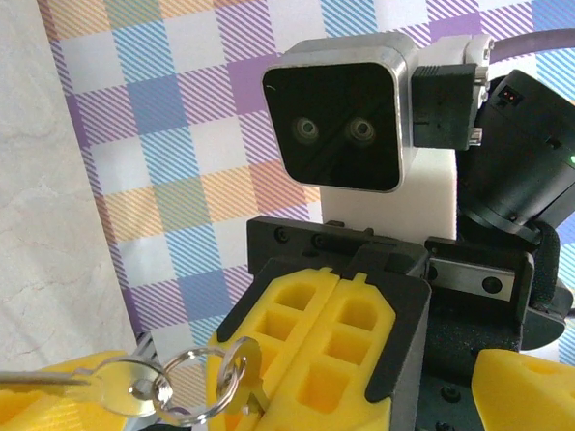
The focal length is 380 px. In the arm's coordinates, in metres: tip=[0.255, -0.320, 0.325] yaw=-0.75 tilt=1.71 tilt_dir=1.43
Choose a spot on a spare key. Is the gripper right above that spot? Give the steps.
Spare key: at (116, 385)
Where the gripper would land: (302, 370)
Gap right in the picture ≈ -0.009 m
Gap up in the picture ≈ -0.014 m
Picture right, in the arm's axes = (cos(yaw), sin(yaw)) = (cos(-0.75), sin(-0.75)) = (0.732, -0.682)
Picture up, in the arm's axes = (-sin(yaw), cos(yaw)) = (0.682, 0.732)
Move = gap right × picture right + gap up × picture up = -0.009 × (0.732, -0.682) + (-0.014) × (0.682, 0.732) = (-0.016, -0.004) m
New position = tip + move = (0.255, -0.320) + (-0.016, -0.004) = (0.239, -0.324) m
Distance to move = √((-0.016)² + (-0.004)²) = 0.016 m
Lined up (within 0.02 m)? 0.016 < 0.02, so yes
